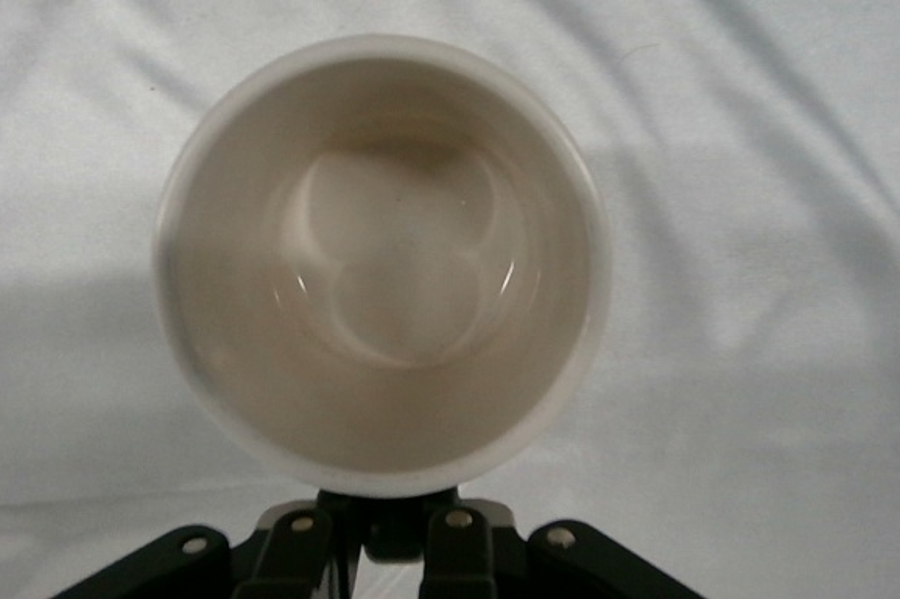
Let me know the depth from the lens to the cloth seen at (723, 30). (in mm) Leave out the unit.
256
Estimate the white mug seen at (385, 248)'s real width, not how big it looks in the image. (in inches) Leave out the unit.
4.0
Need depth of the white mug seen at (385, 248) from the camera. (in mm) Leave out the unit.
199
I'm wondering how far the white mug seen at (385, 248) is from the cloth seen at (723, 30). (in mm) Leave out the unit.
178
